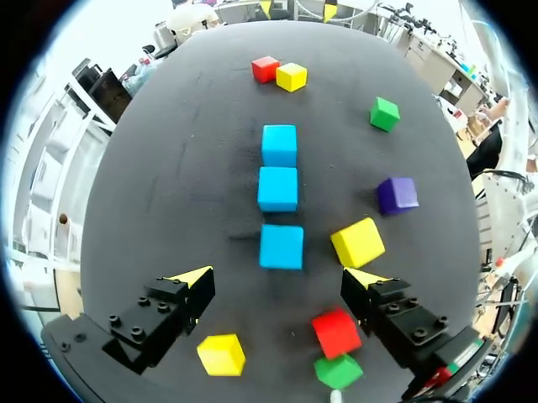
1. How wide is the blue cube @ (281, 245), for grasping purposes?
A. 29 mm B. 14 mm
A
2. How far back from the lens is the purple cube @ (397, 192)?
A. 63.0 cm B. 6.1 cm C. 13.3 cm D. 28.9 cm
C
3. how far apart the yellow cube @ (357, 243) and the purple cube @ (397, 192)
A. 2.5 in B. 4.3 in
A
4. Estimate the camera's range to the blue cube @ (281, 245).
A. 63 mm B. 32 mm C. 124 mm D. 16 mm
C
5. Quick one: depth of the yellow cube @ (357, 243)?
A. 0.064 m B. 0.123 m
B
